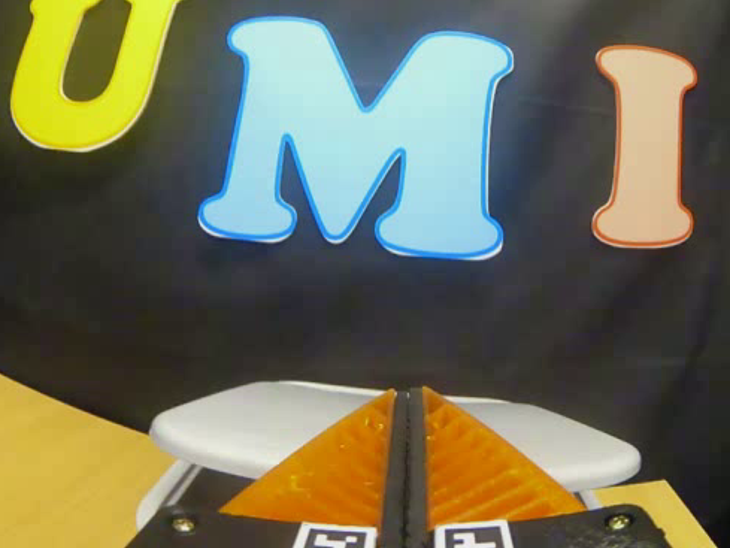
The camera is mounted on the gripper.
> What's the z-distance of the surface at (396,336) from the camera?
0.566 metres
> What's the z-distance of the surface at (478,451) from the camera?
0.120 metres
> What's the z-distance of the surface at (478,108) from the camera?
0.506 metres
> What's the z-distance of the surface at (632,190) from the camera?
0.523 metres
